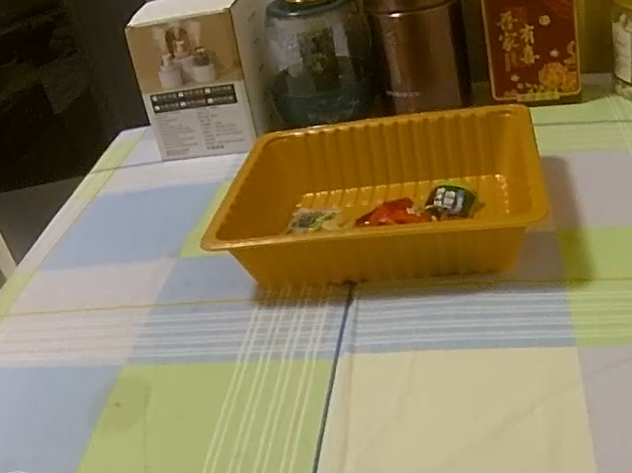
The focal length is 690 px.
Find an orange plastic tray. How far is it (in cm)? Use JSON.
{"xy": [354, 166], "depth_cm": 67.5}
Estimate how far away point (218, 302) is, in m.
0.574
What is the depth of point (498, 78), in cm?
75.7
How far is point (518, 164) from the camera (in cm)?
60.7
